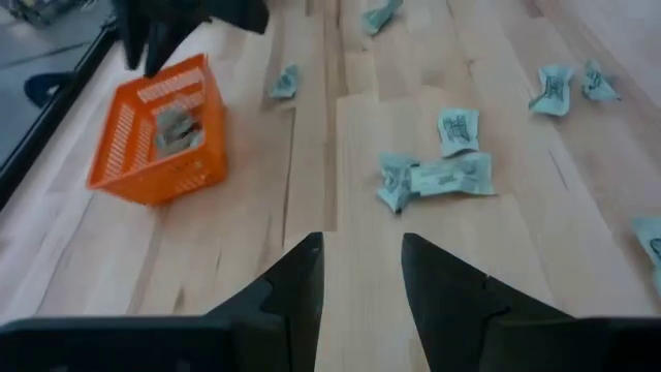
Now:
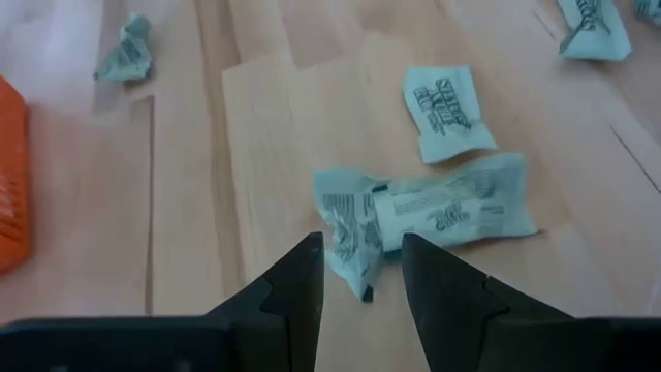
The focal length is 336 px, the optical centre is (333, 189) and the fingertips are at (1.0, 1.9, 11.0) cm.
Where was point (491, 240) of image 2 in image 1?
[467, 194]
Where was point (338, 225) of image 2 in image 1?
[389, 177]
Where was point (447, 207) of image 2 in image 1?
[446, 175]
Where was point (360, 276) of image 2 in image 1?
[396, 200]
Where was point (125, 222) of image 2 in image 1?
[274, 170]
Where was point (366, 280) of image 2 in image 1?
[399, 203]
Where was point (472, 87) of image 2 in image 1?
[476, 120]
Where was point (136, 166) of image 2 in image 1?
[283, 142]
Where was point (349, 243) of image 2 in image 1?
[393, 185]
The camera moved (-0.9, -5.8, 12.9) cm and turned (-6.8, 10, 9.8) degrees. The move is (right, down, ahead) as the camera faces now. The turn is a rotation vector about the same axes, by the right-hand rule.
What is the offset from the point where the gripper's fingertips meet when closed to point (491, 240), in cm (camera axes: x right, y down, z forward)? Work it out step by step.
Match in image 1: (467, 194)
Lens distortion: small
Without the rotation = (467, 194) rotated by (6.8, -10, -9.8) degrees = (400, 138)
Disparity in y = 138 - 240 = -102 px
Pixels from centre = 138 - 189 = -51 px
Depth = (focal length * move down - pixels from centre * move ahead) / disparity = (336 * (-5.8) - (-51) * 12.9) / (-102) = (-1948.8 - (-657.9)) / (-102) = -1290.9 / (-102) = 12.7 cm
Right of the camera = (x - centre x) * depth / focal length = (491 - 333) * 12.7 / 336 = 6.0 cm
Down from the camera = (y - centre y) * depth / focal length = (240 - 189) * 12.7 / 336 = 1.9 cm
Offset = (right, down, depth) - fingertips = (6.0, 1.9, 12.7) - (1.0, 1.9, 11.0) = (5.0, 0.0, 1.7) cm
Between the fingers? no
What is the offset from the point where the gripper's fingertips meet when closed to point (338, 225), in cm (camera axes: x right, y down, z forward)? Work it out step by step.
Match in image 1: (389, 177)
Lens distortion: small
Without the rotation = (389, 177) rotated by (6.8, -10, -9.8) degrees = (324, 133)
Disparity in y = 133 - 225 = -92 px
Pixels from centre = 133 - 189 = -56 px
Depth = (focal length * move down - pixels from centre * move ahead) / disparity = (336 * (-5.8) - (-56) * 12.9) / (-92) = (-1948.8 - (-722.4)) / (-92) = -1226.4 / (-92) = 13.3 cm
Right of the camera = (x - centre x) * depth / focal length = (338 - 333) * 13.3 / 336 = 0.2 cm
Down from the camera = (y - centre y) * depth / focal length = (225 - 189) * 13.3 / 336 = 1.4 cm
Offset = (right, down, depth) - fingertips = (0.2, 1.4, 13.3) - (1.0, 1.9, 11.0) = (-0.8, -0.5, 2.3) cm
Between the fingers? no
